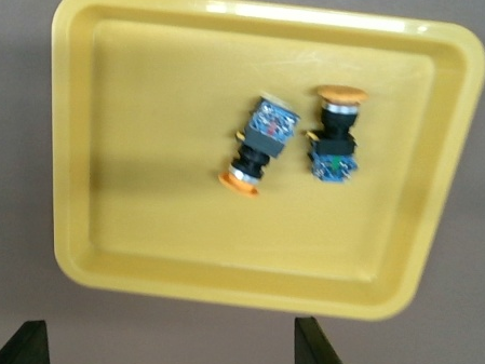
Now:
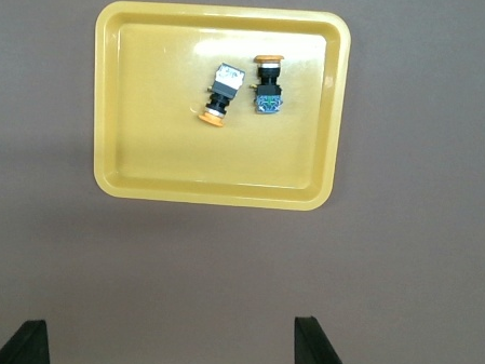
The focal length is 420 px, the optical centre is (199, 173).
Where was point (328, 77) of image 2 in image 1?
[434, 126]
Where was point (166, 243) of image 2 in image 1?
[162, 341]
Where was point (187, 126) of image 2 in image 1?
[199, 187]
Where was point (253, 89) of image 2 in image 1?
[309, 138]
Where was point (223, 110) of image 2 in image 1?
[258, 173]
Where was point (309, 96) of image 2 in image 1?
[395, 152]
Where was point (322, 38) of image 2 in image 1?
[430, 62]
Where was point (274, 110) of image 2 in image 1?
[342, 178]
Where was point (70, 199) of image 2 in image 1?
[22, 276]
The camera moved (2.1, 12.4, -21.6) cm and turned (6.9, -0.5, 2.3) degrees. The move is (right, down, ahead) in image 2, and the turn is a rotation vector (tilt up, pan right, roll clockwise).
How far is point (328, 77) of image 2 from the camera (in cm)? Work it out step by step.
In image 1: (434, 126)
Lens distortion: small
With the camera's turn undone = (434, 126) rotated by (-6.9, 0.5, -2.3) degrees = (436, 167)
Disparity in x = 436 - 328 = 108 px
Pixels from centre = 436 - 199 = 237 px
Depth = (focal length * move right - pixels from centre * move ahead) / disparity = (420 * 2.1 - 237 * (-21.6)) / 108 = (882 - (-5119.2)) / 108 = 6001.2 / 108 = 55.6 cm
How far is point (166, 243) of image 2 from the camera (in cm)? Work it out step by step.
In image 1: (162, 341)
Lens distortion: small
With the camera's turn undone = (162, 341) rotated by (-6.9, 0.5, -2.3) degrees = (172, 404)
Disparity in y = 404 - 243 = 161 px
Pixels from centre = 404 - 173 = 231 px
Depth = (focal length * move down - pixels from centre * move ahead) / disparity = (420 * 12.4 - 231 * (-21.6)) / 161 = (5208 - (-4989.6)) / 161 = 10197.6 / 161 = 63.3 cm
